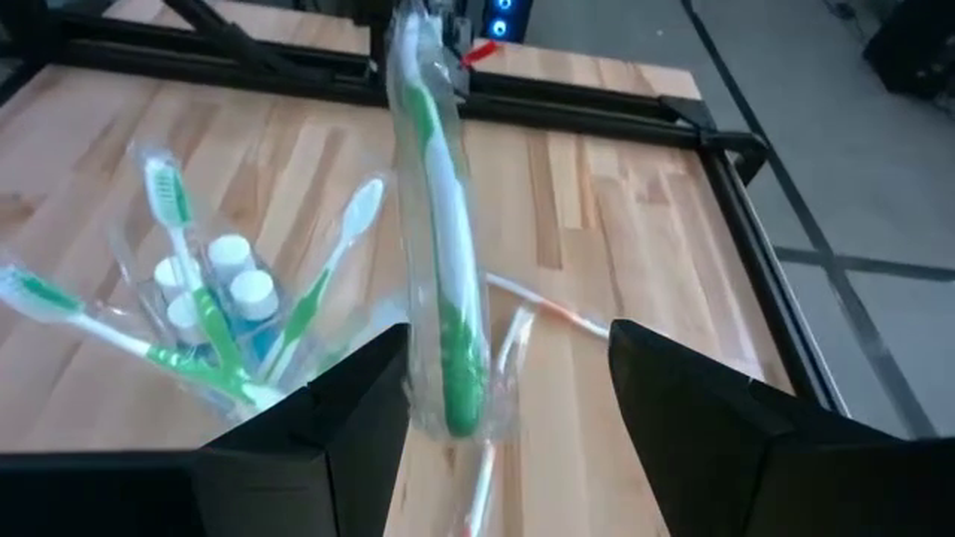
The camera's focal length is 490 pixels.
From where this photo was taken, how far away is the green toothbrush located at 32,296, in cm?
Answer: 18.5
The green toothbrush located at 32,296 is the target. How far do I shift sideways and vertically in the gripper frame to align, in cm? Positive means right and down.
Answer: (-18.0, 2.0)
